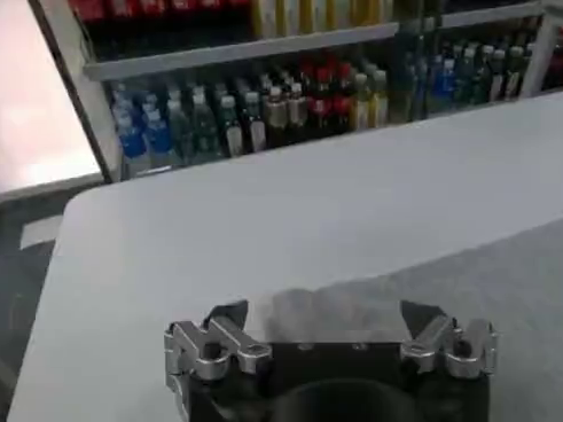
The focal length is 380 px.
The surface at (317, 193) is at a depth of 35.5 centimetres.
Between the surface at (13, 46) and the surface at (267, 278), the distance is 157.3 centimetres.
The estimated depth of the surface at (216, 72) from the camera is 124.6 centimetres.
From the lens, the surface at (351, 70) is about 122.5 centimetres away.
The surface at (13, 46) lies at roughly 138.1 centimetres from the camera.
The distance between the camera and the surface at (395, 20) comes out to 113.7 centimetres.
